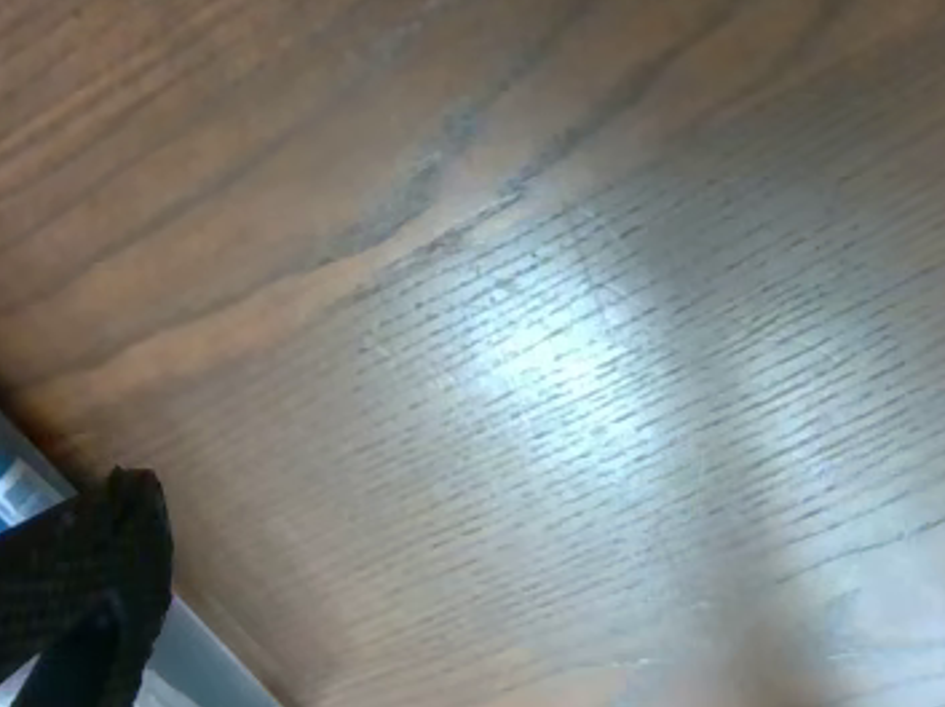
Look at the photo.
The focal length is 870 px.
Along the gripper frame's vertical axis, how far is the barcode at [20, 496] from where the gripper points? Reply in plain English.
The up/down move of the end effector in its own frame that lines it up with the barcode at [20, 496] is 11.0 cm down.
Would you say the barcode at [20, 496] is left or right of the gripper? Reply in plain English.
To line up with the barcode at [20, 496], the gripper must shift left.
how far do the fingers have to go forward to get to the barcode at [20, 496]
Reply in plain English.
The axial distance from the jaws to the barcode at [20, 496] is 12.9 cm.
